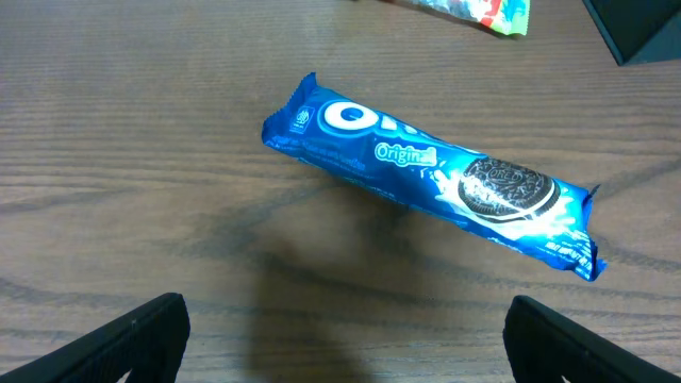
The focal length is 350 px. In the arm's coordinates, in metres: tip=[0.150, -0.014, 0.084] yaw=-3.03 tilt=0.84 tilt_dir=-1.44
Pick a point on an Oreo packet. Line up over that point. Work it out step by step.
Oreo packet: at (516, 206)
Where the gripper would land: (343, 323)
Gap right in the picture ≈ 0.084 m
Gap up in the picture ≈ 0.052 m
Picture right, in the arm's axes = (cos(yaw), sin(yaw)) = (cos(-3.03), sin(-3.03)) = (-0.994, -0.111)
Picture up, in the arm's axes = (-sin(yaw), cos(yaw)) = (0.111, -0.994)
Move = gap right × picture right + gap up × picture up = 0.084 × (-0.994, -0.111) + 0.052 × (0.111, -0.994) = (-0.078, -0.061) m
Goal = tip + move = (0.150, -0.014) + (-0.078, -0.061) = (0.072, -0.075) m
Distance to move = √((-0.078)² + (-0.061)²) = 0.099 m
Lined up before moving (within 0.02 m)? 0.099 ≥ 0.02, so no
